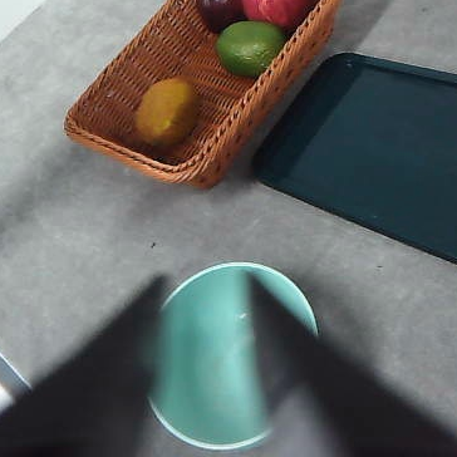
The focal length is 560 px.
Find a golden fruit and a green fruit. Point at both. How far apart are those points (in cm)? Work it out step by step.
Golden fruit: pixel (165, 109), depth: about 53.4 cm
Green fruit: pixel (247, 48), depth: about 53.9 cm
Gap in the image plane: about 9.8 cm
Depth gap = 53.9 - 53.4 = 0.5 cm
Straight-line distance = sqrt(gap in the image plane^2 + depth gap^2) = sqrt(9.8^2 + 0.5^2) = 9.8 cm
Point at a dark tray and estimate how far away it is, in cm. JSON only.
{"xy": [446, 162], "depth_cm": 44.4}
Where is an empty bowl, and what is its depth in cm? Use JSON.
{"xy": [288, 294], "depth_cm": 38.7}
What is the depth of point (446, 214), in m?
0.418
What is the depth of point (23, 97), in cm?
74.2
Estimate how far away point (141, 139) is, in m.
0.590
